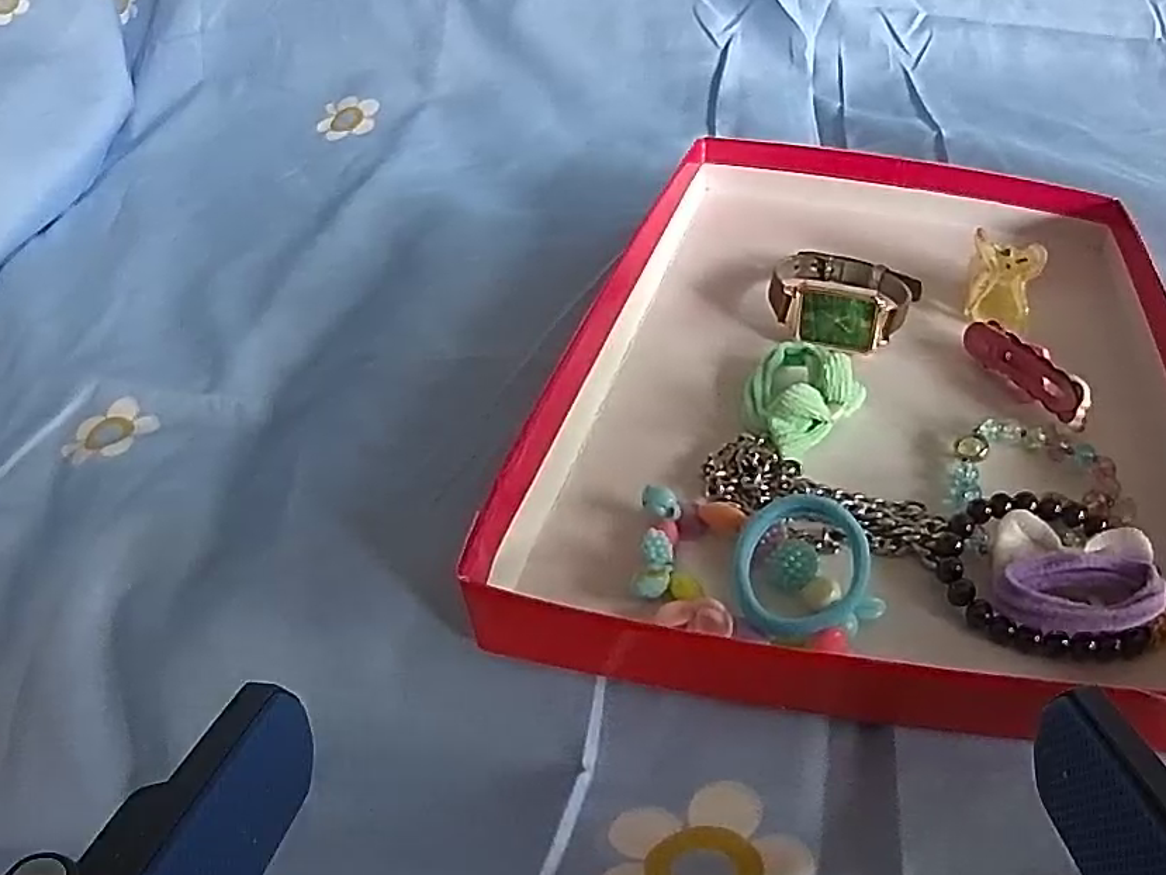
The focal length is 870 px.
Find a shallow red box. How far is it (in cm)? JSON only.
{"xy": [646, 387], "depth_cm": 29.6}
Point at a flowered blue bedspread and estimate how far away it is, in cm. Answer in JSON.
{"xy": [131, 127], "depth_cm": 57.9}
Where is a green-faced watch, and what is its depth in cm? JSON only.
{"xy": [841, 304], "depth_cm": 30.3}
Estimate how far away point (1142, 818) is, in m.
0.076
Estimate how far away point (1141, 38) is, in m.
0.507
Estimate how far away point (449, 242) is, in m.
0.410
